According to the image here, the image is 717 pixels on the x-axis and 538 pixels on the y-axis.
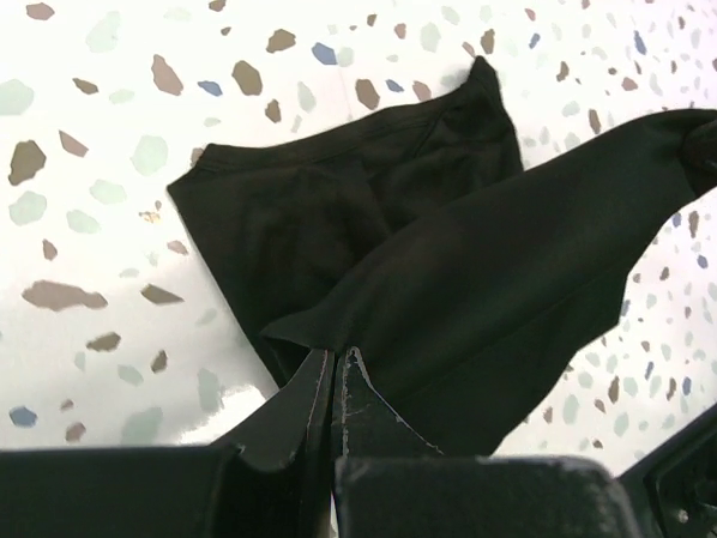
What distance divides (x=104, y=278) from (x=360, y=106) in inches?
6.52

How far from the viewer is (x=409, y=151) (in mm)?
285

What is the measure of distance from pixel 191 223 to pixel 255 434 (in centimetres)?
16.8

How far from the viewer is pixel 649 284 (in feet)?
1.251

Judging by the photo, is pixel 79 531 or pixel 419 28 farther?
pixel 419 28

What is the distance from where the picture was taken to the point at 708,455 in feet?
1.243

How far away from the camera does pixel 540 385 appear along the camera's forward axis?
313 millimetres

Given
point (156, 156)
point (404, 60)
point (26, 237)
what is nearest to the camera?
point (26, 237)

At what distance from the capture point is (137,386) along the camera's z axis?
21.2cm

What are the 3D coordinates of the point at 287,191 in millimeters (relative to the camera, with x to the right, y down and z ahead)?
(-37, -41, 247)

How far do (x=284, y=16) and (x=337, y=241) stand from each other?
12.8 cm

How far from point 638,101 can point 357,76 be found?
0.881 feet

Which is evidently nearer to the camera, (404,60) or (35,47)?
(35,47)

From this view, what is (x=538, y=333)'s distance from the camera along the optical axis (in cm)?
30.0

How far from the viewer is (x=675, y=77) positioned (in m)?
0.422

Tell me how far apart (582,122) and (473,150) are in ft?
0.403

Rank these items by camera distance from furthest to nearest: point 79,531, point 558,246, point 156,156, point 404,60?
point 404,60
point 156,156
point 558,246
point 79,531

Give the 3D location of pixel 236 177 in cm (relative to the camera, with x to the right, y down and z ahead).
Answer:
(-6.1, -4.6, 23.6)

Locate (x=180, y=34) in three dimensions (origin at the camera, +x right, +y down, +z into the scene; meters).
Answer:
(-0.089, -0.117, 0.233)

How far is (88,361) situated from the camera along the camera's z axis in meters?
0.204

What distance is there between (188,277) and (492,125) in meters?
0.214

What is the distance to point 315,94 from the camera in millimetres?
263

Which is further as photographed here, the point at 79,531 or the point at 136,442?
the point at 136,442
